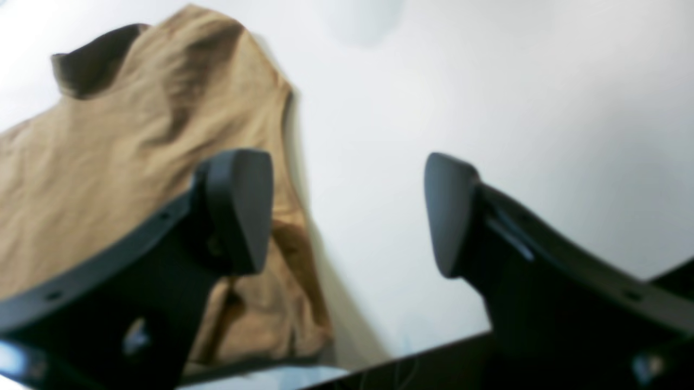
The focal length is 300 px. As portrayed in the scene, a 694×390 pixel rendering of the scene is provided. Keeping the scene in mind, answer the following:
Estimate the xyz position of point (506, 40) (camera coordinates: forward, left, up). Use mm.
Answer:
(243, -131, 127)

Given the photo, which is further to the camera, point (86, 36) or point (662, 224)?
point (86, 36)

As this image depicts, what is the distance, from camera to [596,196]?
19.5 cm

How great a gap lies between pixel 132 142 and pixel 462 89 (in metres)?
0.289

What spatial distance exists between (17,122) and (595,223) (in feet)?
1.681

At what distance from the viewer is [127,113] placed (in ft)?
0.910

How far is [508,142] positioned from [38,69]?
0.470 meters

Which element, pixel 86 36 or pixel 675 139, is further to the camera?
pixel 86 36

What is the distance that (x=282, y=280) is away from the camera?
0.668ft

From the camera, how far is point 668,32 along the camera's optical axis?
227 mm

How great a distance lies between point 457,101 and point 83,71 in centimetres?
36.6

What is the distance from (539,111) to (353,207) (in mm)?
155

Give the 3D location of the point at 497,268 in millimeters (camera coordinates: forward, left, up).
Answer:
(71, -36, -18)

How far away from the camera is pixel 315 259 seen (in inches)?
8.21

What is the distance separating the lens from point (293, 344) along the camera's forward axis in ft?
0.632

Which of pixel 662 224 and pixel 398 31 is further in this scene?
pixel 398 31

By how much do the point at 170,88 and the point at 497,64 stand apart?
0.290m

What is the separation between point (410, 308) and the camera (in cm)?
19.0

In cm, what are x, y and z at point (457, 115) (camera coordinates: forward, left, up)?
(22.8, -8.4, 6.1)

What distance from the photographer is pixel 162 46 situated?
29.7cm

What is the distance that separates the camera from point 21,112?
0.972 ft
